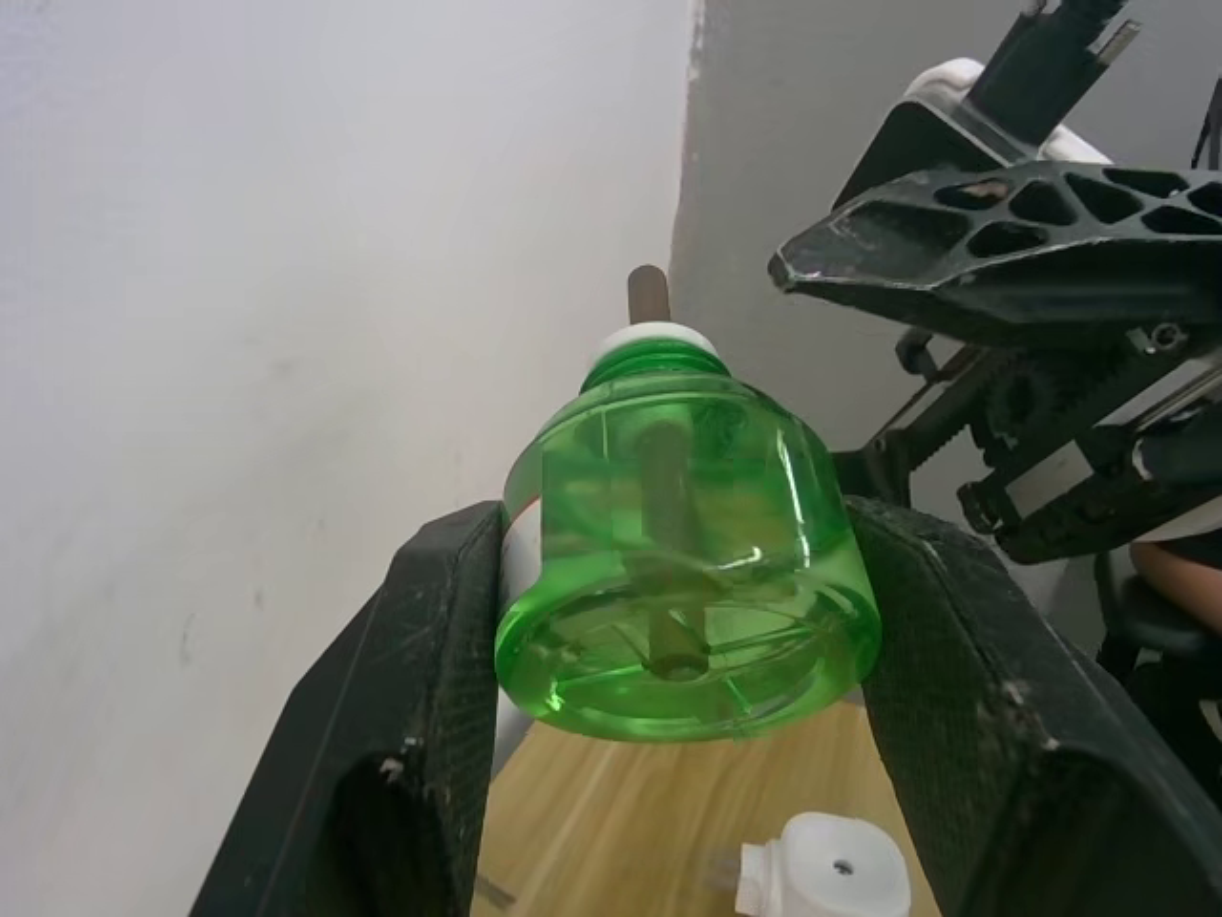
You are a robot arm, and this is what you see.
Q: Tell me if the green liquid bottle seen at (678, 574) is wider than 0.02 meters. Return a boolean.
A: True
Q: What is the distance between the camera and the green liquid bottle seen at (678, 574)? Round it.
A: Its depth is about 7 centimeters.
